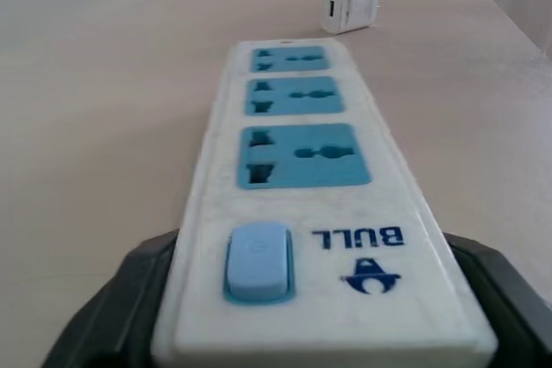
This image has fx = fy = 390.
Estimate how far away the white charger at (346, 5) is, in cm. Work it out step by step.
Actual span ≈ 3.8 cm
Endpoints: (323, 5), (377, 5)
Span in the image = 377 − 323 = 54 px
Distance = focal length × actual span ÷ span in the image = 390 × 3.8 ÷ 54 = 27.4 cm
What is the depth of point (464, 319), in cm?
6.1
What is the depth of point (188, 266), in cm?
7.2
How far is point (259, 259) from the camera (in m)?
0.070
